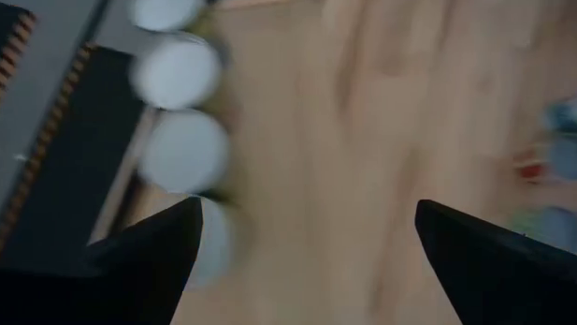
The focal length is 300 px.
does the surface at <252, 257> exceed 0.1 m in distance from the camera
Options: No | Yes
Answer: Yes
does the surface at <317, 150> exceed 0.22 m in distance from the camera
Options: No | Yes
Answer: Yes
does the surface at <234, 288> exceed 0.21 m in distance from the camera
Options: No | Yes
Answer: Yes
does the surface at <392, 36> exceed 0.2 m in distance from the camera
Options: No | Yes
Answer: Yes
